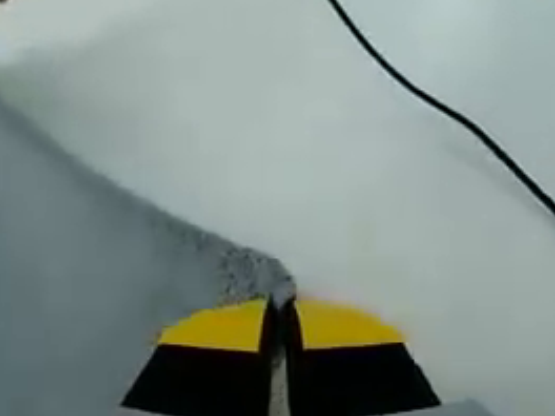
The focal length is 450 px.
Estimate the distance from the camera to the surface at column 358, row 293.
18.1 cm.

farther from camera: the surface at column 341, row 76 or the surface at column 354, row 253?
The surface at column 341, row 76.

depth from camera for the surface at column 329, row 78
28.4 cm.

If you stretched a string from the surface at column 329, row 78 straight to the surface at column 528, row 230, how long would it be?
16.1 cm.

Let me check the distance from the surface at column 341, row 76 to the surface at column 358, row 293.
16.2 cm.

